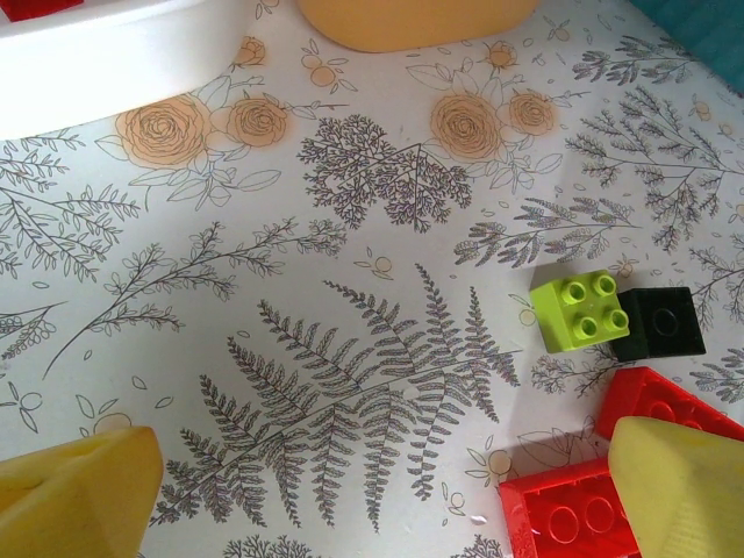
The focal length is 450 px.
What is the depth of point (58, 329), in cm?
17.3
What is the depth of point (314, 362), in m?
0.189
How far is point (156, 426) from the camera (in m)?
0.171
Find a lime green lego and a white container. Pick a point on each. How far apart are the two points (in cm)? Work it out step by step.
Lime green lego: pixel (579, 313), depth ≈ 20.0 cm
White container: pixel (99, 58), depth ≈ 15.6 cm
Offset across the image ≈ 20.8 cm
Depth offset = 20.0 - 15.6 = 4.4 cm
Distance = sqrt(offset across the image^2 + depth offset^2) = sqrt(20.8^2 + 4.4^2) = 21.3 cm
